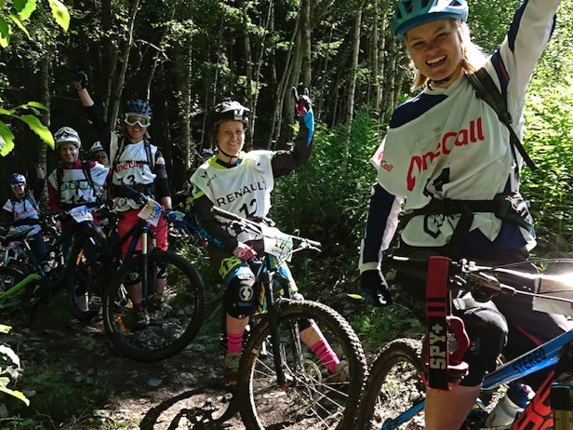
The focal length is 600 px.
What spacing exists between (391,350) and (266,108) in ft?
96.5

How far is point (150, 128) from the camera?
28.5 metres

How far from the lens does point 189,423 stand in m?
4.81

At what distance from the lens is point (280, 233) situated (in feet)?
15.3

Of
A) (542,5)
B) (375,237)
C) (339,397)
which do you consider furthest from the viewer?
(339,397)

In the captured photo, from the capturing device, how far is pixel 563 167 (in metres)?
6.35

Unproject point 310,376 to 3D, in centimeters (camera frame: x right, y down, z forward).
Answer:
(17, 114, 419)

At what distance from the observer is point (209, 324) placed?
293 inches

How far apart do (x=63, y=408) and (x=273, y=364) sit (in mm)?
1875

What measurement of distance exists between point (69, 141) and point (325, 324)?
544 cm

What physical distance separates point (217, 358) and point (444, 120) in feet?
14.4

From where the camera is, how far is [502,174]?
2.61 meters

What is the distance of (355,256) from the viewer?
302 inches

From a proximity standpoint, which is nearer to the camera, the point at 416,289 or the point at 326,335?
the point at 416,289

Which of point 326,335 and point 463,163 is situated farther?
point 326,335

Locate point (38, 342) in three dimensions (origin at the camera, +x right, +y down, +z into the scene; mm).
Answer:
(-2779, 1441, 6772)

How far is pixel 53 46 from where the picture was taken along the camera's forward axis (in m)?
14.2

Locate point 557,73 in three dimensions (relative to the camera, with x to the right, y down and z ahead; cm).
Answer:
(554, -286, 1238)

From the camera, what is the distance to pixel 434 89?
282 centimetres

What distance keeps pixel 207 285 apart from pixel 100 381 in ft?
10.00

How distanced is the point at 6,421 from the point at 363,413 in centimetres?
280

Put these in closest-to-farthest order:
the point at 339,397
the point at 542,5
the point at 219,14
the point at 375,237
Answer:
the point at 542,5
the point at 375,237
the point at 339,397
the point at 219,14

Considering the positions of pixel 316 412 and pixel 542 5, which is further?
pixel 316 412
